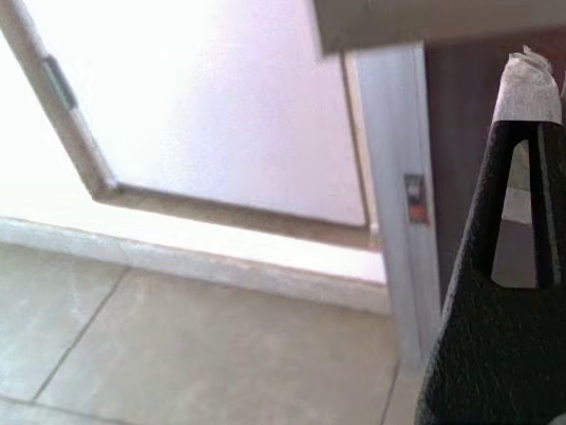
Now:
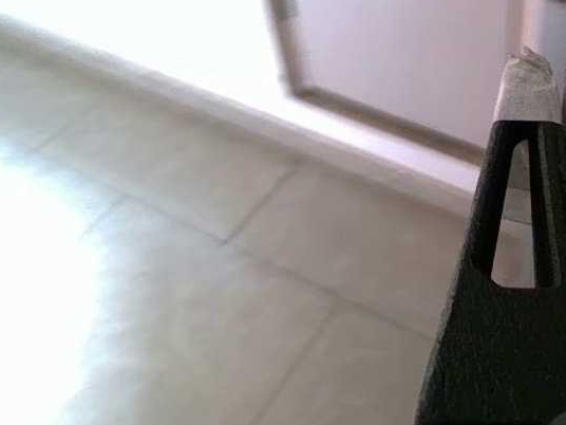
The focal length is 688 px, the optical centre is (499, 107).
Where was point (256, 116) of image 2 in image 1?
[56, 232]
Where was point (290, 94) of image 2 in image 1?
[99, 196]
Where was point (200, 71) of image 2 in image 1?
out of view
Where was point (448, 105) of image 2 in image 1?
[287, 180]
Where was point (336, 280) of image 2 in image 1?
[182, 418]
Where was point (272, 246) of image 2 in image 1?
[95, 392]
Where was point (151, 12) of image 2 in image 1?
out of view
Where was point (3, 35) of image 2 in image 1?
out of view
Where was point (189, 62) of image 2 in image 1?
out of view
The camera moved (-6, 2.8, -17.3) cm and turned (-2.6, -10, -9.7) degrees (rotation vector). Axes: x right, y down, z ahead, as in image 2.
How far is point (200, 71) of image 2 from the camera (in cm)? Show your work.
Same point in image 1: out of view, so can't triangulate
Depth ≈ 164.0 cm
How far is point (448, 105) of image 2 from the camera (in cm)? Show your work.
Same point in image 1: (287, 180)
Lens distortion: small
Without the rotation = (287, 180) rotated by (2.6, 10, 9.7) degrees = (407, 121)
Parallax in x = 407 - 448 = -41 px
Pixels from centre = 407 - 499 = -92 px
Depth = (focal length · move right - pixels from centre · move ahead) / parallax = (688 · (-6) - (-92) · (-17.3)) / (-41) = (-4128 - 1591.6) / (-41) = -5719.6 / (-41) = 139.5 cm
